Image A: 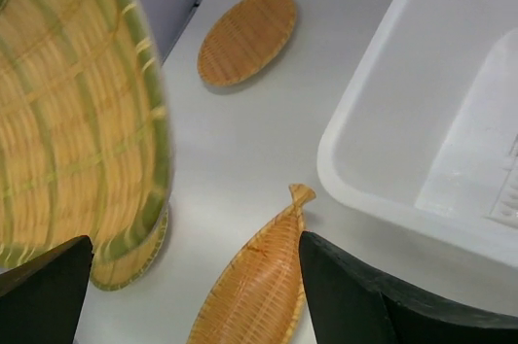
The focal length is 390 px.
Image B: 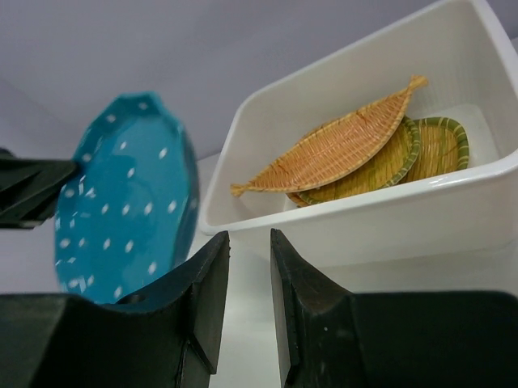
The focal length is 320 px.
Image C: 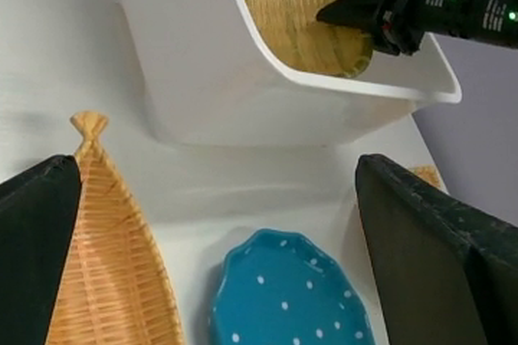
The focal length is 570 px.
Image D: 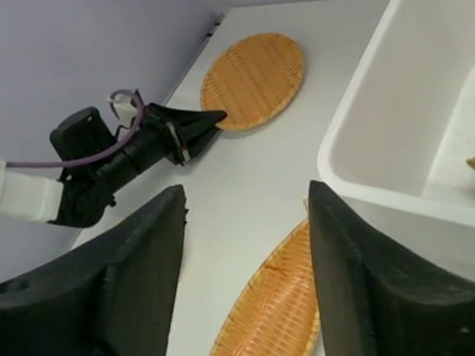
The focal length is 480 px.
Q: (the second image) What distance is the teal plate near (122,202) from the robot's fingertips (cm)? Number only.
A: 16.8
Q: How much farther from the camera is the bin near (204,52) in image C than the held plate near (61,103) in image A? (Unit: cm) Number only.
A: 21.8
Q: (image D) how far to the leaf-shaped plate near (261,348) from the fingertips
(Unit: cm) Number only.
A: 38.1
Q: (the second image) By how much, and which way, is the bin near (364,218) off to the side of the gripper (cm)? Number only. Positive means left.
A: -10.6
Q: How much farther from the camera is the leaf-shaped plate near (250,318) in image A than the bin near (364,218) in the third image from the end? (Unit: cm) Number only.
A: 9.5
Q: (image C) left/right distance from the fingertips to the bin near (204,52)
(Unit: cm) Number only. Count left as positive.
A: 1.9
